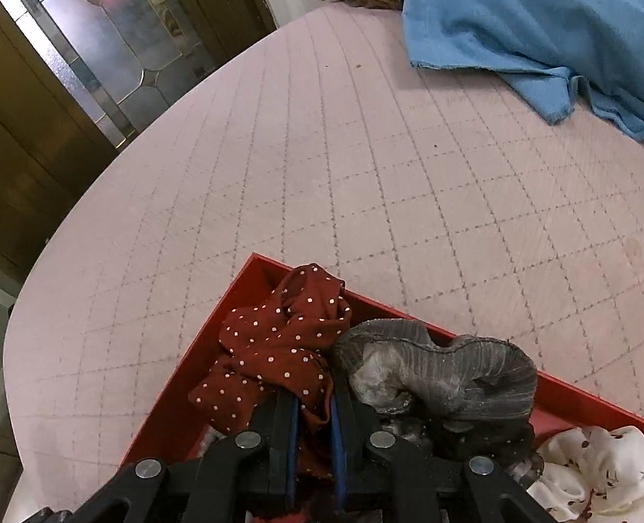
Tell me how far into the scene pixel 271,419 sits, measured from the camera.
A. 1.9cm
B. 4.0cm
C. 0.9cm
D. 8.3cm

D

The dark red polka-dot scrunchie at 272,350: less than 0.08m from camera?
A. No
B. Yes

A

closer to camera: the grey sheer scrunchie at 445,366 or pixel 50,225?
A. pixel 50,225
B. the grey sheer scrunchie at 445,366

B

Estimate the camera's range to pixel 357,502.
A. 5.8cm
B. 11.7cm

A

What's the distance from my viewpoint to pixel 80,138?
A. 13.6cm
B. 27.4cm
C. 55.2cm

C

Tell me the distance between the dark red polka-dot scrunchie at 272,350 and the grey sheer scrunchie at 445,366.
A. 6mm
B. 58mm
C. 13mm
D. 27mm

B

